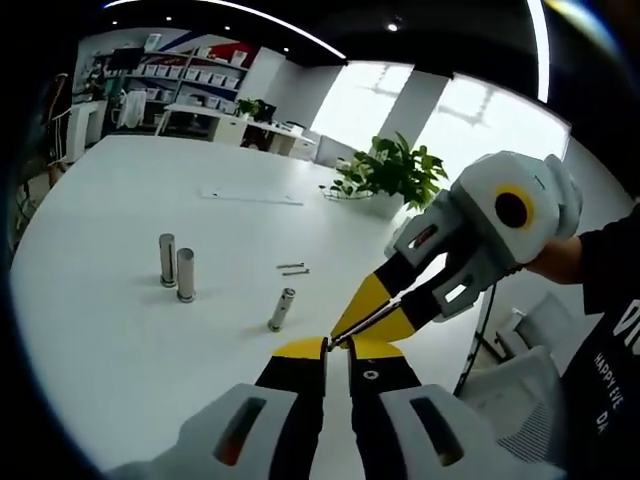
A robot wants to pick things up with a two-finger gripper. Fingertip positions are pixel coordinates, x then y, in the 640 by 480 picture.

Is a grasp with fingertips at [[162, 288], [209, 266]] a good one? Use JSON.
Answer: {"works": true}

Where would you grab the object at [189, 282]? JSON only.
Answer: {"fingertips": [[168, 275], [202, 276]]}

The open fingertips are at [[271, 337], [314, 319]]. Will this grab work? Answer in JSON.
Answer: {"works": false, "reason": "misses"}

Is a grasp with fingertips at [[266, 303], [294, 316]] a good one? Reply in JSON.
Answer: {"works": true}

